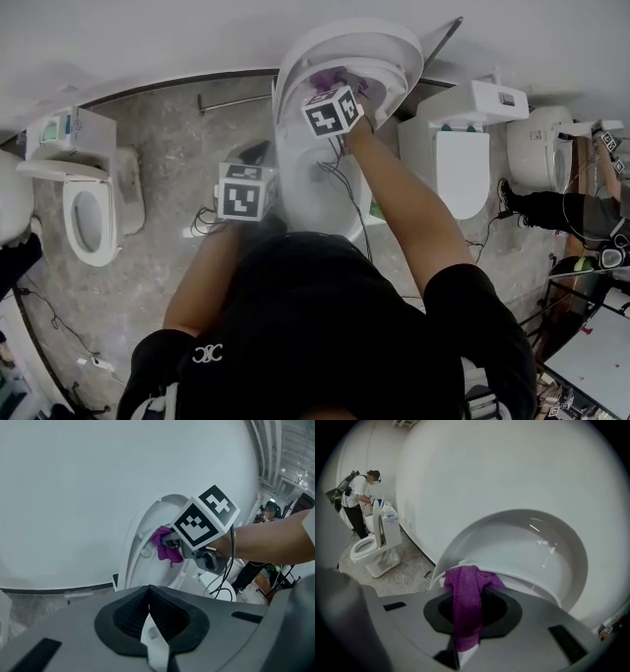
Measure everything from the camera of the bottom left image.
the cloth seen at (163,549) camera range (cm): 28.2
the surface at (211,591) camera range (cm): 78.5
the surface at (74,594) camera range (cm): 69.4
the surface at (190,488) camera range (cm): 71.6
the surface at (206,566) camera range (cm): 20.3
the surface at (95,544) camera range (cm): 57.6
